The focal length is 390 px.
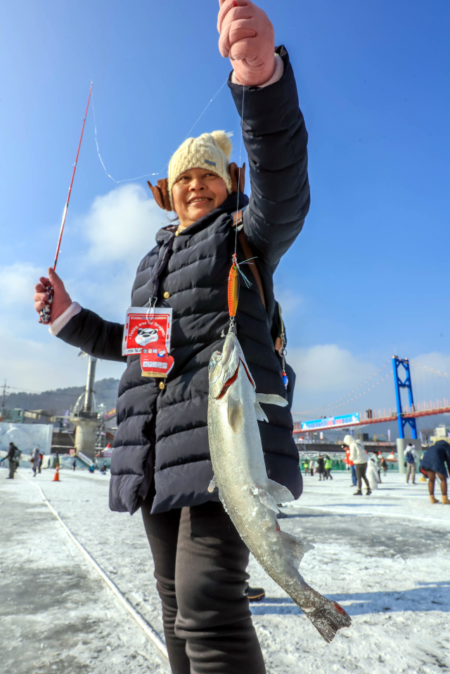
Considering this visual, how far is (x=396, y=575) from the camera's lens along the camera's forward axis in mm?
2963

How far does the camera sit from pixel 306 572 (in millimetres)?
2988

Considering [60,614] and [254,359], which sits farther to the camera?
[60,614]

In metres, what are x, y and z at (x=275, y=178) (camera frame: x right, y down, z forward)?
(0.15, -0.46, 1.12)

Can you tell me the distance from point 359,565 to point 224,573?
2671mm

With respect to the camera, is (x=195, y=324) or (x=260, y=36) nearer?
(x=260, y=36)

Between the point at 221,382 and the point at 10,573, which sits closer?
the point at 221,382

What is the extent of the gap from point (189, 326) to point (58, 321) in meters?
0.84

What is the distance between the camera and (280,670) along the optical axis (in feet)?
5.42

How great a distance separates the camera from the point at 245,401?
0.69 m

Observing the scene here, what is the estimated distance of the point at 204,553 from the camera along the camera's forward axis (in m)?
1.12

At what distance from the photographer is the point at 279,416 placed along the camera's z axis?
1221 millimetres

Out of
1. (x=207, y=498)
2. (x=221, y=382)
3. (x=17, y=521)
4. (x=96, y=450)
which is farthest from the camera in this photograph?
(x=96, y=450)

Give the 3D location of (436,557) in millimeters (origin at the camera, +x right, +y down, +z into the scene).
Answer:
(1889, 1970, 3443)

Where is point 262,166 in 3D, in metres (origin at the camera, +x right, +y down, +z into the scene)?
(0.11, -0.49, 1.11)

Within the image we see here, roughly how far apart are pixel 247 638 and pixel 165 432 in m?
0.62

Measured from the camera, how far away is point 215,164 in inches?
70.4

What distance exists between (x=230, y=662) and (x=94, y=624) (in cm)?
147

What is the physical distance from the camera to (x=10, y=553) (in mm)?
3451

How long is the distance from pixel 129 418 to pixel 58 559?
2614mm

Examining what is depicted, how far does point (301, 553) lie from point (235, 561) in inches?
21.0

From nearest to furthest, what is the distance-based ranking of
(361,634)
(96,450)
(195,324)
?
1. (195,324)
2. (361,634)
3. (96,450)

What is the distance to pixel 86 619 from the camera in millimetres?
2145
